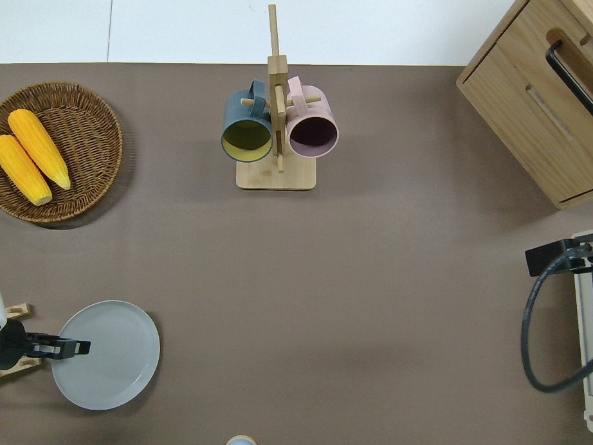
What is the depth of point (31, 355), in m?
0.671
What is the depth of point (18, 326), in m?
0.648
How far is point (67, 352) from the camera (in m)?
0.688
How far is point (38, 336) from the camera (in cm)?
68.0
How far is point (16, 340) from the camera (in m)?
0.634
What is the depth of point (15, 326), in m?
0.644
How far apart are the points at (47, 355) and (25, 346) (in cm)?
5.5
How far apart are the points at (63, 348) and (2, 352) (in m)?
0.079
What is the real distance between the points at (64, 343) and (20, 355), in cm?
5.8
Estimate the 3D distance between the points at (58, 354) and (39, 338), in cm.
4.7
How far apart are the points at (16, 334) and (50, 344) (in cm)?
5.8
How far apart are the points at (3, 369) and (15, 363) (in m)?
0.018
